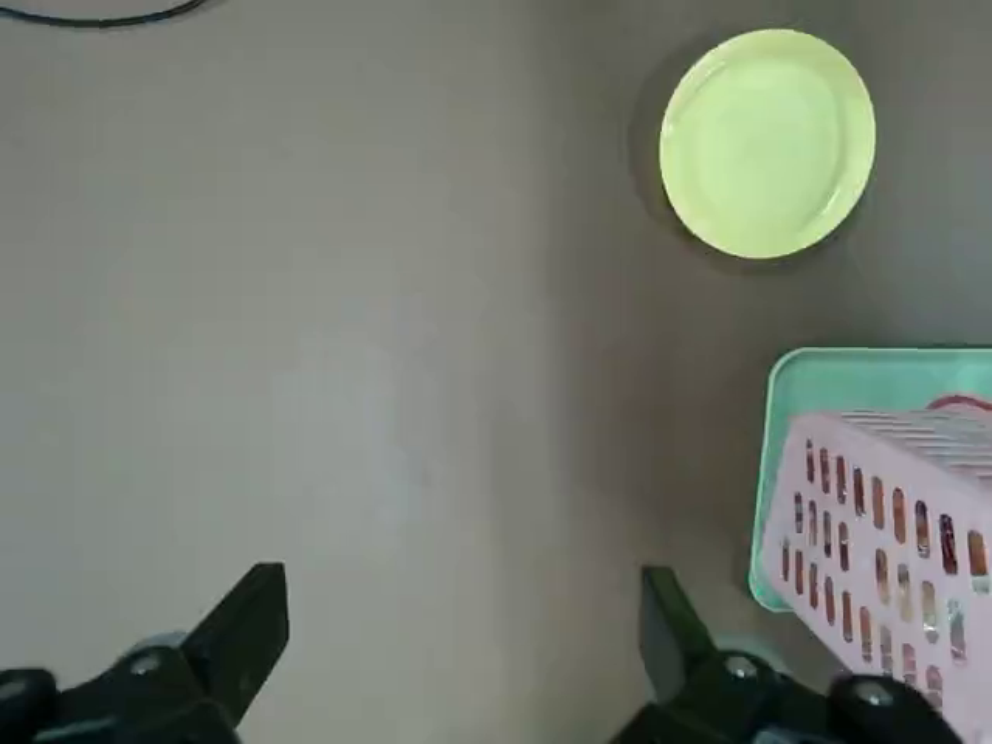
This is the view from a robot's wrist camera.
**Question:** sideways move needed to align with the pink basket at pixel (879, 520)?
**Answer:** 0.243 m right

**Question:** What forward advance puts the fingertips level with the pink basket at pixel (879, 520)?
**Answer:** ~0.214 m

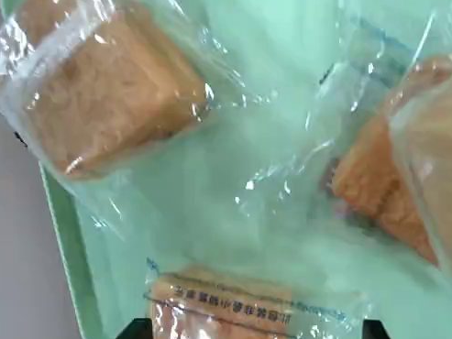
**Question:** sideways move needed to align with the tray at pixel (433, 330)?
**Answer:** 0.098 m right

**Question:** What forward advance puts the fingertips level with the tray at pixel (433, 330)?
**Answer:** ~0.051 m

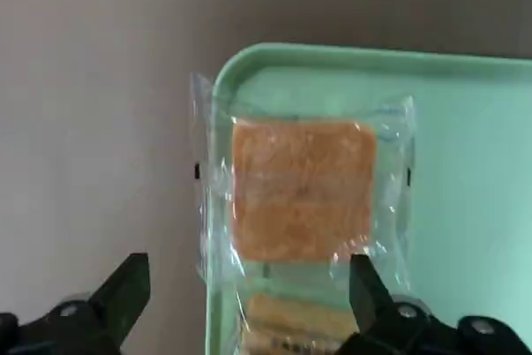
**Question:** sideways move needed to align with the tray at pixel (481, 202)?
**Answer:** 0.143 m right

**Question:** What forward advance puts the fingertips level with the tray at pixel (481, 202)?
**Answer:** ~0.066 m

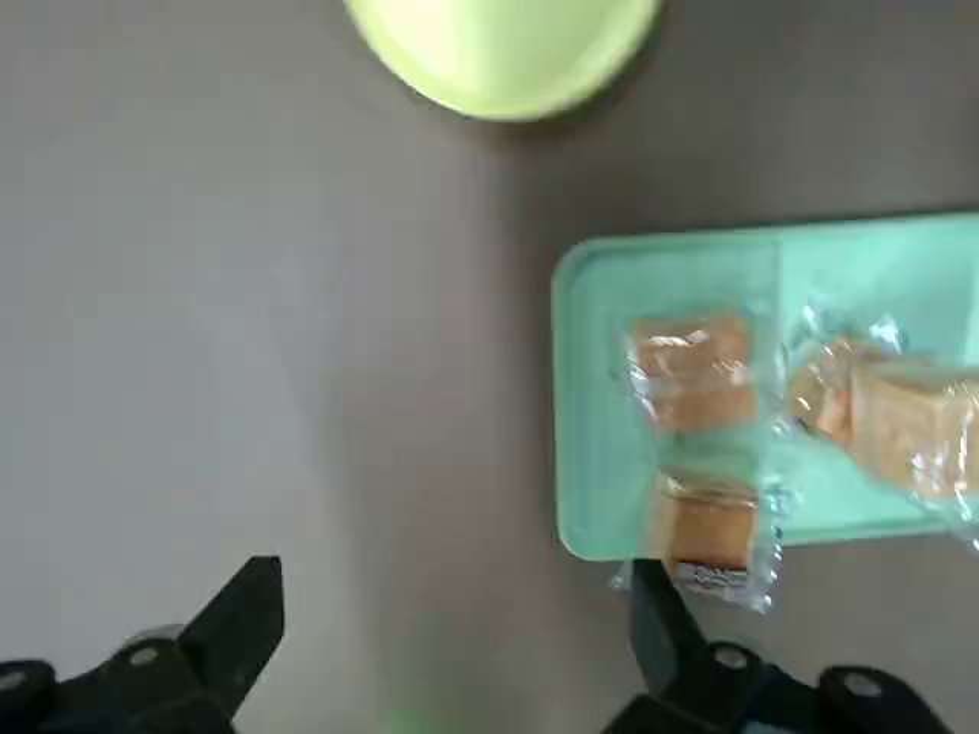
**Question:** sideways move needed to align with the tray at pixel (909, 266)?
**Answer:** 0.302 m right

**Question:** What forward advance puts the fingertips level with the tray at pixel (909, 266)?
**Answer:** ~0.284 m

